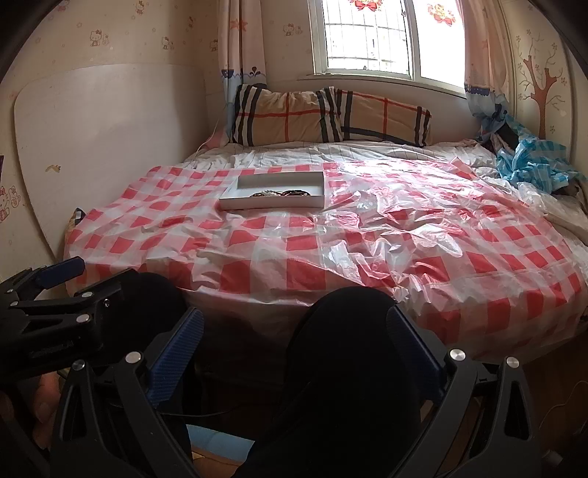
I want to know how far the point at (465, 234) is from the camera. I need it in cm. That's 39.0 cm.
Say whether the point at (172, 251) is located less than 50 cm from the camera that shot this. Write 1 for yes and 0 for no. 1
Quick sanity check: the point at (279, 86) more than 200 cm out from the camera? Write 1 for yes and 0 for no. 0
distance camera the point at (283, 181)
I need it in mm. 730 mm from the camera.
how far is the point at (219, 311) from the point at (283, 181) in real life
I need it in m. 0.516 m or so.
